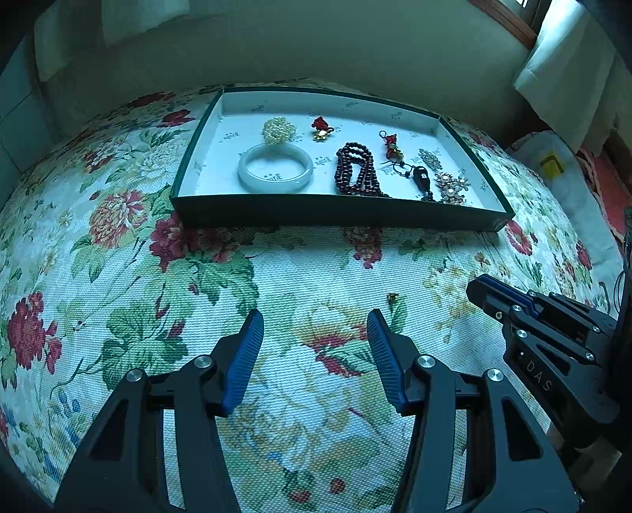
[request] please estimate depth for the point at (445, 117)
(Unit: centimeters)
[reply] Approximately 47.2 cm.
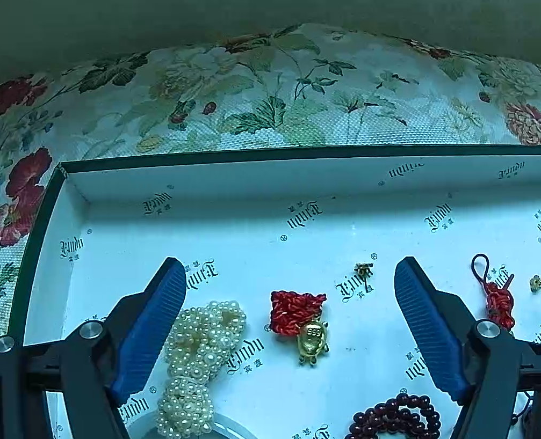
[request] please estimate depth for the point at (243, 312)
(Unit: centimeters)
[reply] Approximately 14.1 cm.
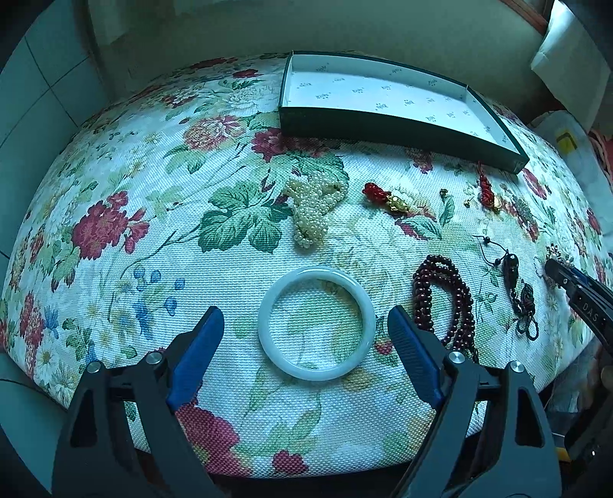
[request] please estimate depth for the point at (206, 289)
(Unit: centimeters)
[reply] Approximately 14.6 cm.
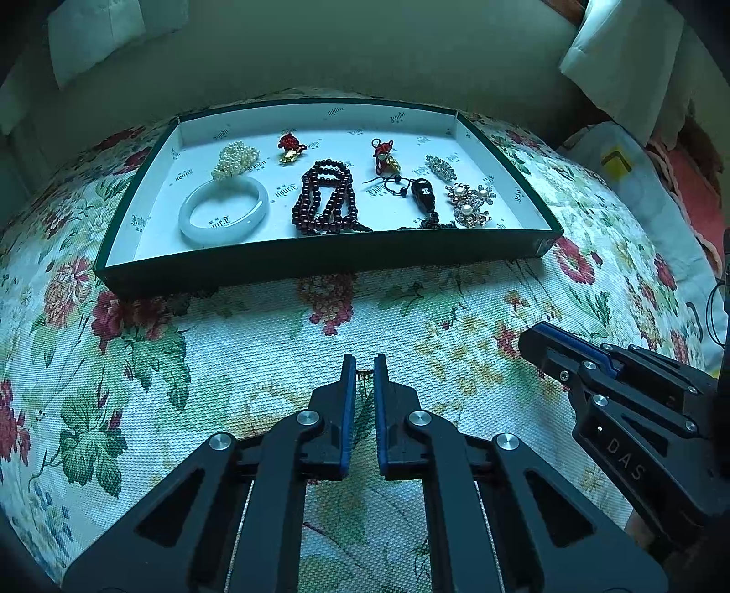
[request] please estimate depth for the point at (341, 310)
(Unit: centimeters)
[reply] Approximately 15.8 cm.
